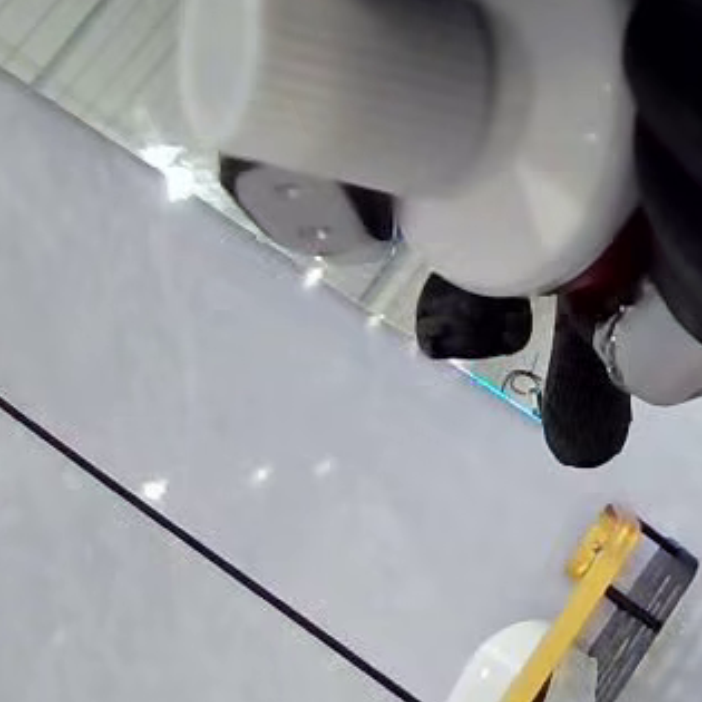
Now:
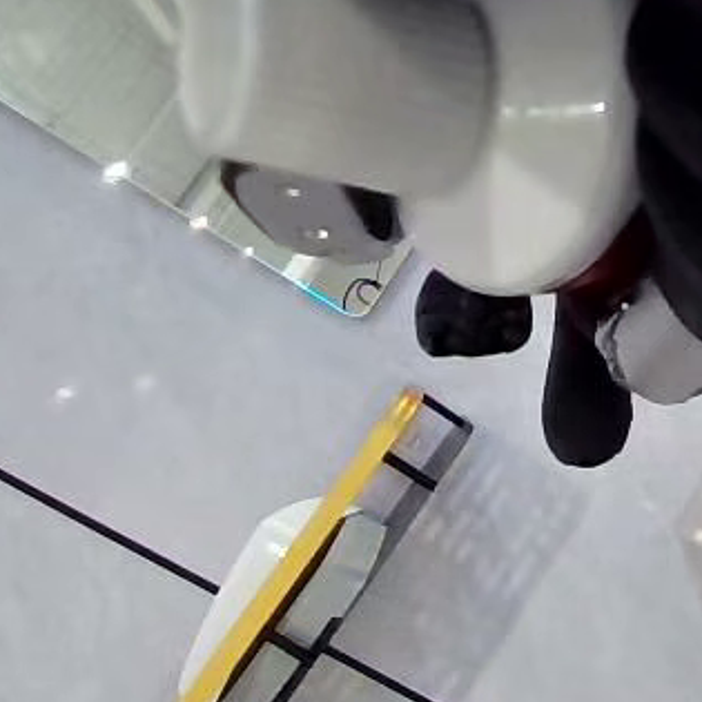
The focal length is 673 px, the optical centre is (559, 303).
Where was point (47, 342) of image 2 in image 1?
[285, 450]
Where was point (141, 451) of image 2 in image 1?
[360, 559]
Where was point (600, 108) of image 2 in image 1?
moved
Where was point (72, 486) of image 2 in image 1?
[299, 592]
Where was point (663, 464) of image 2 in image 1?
out of view
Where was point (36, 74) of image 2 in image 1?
hidden
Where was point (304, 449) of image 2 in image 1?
[508, 565]
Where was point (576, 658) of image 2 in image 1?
out of view
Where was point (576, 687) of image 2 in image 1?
out of view
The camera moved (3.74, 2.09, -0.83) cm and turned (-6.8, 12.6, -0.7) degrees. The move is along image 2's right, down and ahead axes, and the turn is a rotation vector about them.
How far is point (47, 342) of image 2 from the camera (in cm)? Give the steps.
Match in image 1: (285, 450)
Lens distortion: small
Without the rotation = (285, 450) rotated by (6.8, -12.6, 0.7) degrees = (98, 376)
Disparity in x = 98 - 47 = 51 px
Pixels from centre = 98 - 559 = -461 px
Depth = (focal length * move right - pixels from centre * move ahead) / disparity = (673 * 3.74 - (-461) * (-0.83)) / 51 = (2517.02 - 382.63) / 51 = 2134.39 / 51 = 41.9 cm
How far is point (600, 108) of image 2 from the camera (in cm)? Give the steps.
Match in image 1: it moved, so can't triangulate
Depth ~ 6.9 cm
